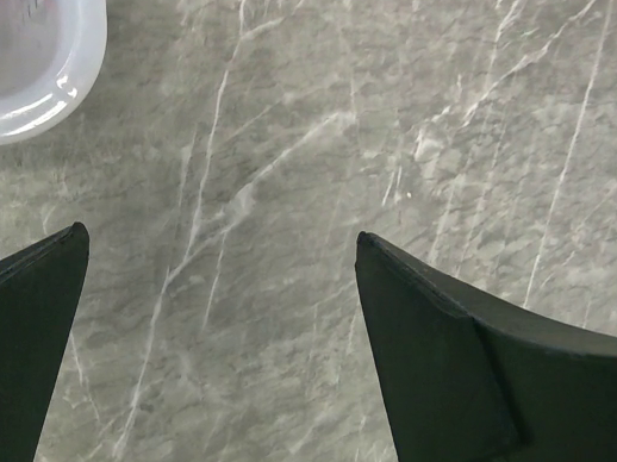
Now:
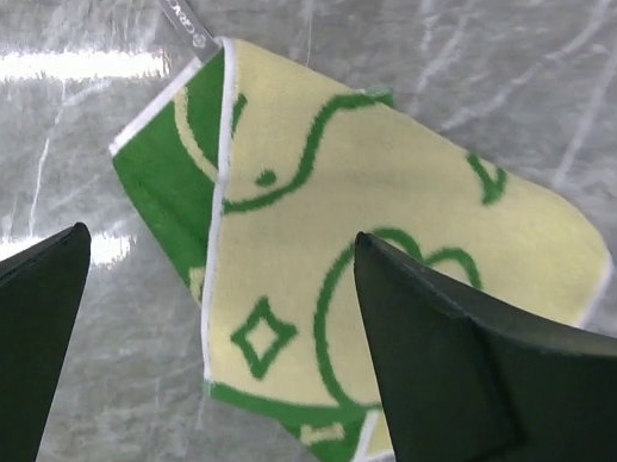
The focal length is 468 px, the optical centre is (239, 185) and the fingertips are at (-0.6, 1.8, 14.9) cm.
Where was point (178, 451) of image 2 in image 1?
[331, 379]
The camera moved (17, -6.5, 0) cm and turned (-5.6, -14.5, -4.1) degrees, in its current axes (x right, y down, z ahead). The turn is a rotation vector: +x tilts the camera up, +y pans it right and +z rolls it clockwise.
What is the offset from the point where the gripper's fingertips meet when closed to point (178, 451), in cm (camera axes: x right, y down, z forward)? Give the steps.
Match in image 1: (331, 379)
Lens distortion: small
Without the rotation = (331, 379) rotated by (5.6, 14.5, 4.1) degrees = (443, 351)
Shift in x = 443 - 178 = 265 px
Pixels from centre = 443 - 239 = 204 px
Depth = (focal length × move right - pixels from centre × move ahead) / shift = (468 × 17 - 204 × 0) / 265 = (7956 - 0) / 265 = 7956 / 265 = 30.0 cm
Right of the camera ≈ -4.0 cm
Down from the camera ≈ 17.3 cm
From the fingertips = (right, down, depth) - fingertips = (-4.0, 17.3, 30.0) - (-0.6, 1.8, 14.9) = (-3.4, 15.5, 15.1) cm
Is that point where the fingertips would close? no
